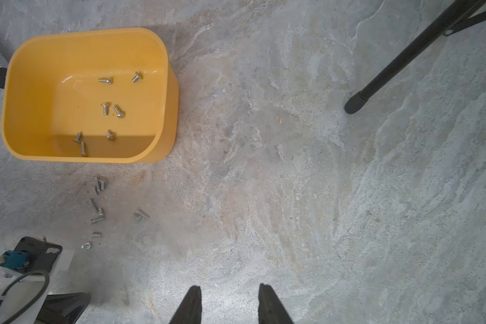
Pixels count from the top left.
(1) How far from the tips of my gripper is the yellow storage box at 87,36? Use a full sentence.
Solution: The yellow storage box at 87,36 is located 34.8 centimeters from the end effector's fingertips.
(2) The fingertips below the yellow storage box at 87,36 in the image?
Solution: Yes.
